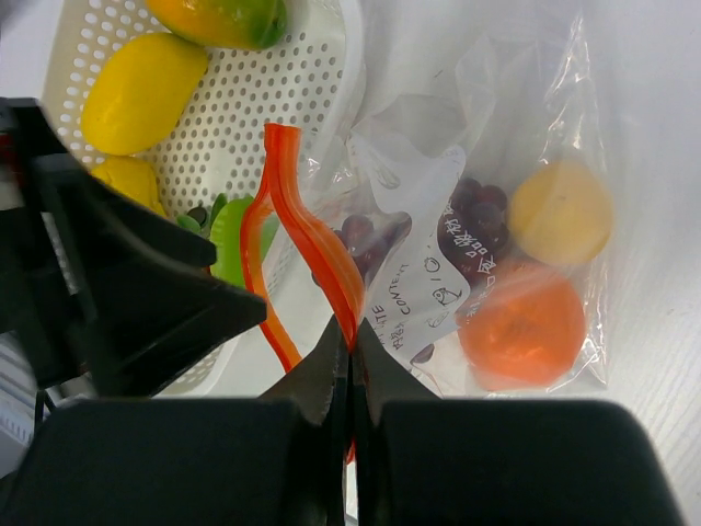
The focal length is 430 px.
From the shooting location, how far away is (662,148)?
27.1 cm

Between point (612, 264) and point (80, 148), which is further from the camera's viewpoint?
point (80, 148)

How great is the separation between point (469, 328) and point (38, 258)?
22.9 cm

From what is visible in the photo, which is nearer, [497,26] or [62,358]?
[62,358]

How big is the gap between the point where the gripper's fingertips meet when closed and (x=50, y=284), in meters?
0.11

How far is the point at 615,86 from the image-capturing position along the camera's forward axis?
0.897 feet

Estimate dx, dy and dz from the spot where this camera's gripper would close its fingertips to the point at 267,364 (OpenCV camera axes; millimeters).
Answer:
(-81, 72, 258)

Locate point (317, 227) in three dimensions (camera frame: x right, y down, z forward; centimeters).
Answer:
(-1.1, -1.2, 13.0)

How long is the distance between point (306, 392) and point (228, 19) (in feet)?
1.01

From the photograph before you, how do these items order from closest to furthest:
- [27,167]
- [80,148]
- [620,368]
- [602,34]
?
[27,167] < [602,34] < [620,368] < [80,148]

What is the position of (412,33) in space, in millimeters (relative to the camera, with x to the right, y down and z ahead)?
(42, -170, 309)

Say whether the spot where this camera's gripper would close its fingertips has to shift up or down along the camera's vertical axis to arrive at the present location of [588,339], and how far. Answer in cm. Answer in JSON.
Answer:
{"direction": "down", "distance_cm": 3.2}

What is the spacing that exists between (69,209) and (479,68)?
0.893 feet

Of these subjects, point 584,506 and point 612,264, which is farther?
point 612,264

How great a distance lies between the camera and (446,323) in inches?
10.26

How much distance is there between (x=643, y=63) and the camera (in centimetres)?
26.6

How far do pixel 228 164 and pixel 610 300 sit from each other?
323 millimetres

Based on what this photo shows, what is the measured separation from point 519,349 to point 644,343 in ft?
0.34

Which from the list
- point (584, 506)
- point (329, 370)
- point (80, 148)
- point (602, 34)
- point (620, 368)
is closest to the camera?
point (584, 506)

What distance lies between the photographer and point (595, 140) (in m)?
0.28

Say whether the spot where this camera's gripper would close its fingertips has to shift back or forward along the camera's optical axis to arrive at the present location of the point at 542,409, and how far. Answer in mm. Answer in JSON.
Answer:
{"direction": "back", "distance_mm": 116}

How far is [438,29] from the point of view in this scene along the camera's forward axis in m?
0.30

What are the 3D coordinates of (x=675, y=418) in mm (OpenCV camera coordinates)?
(223, 105, 296)

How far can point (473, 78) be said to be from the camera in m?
0.30

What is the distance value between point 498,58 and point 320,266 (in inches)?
9.90

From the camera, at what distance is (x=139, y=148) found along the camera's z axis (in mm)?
364

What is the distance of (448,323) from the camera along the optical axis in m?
0.26
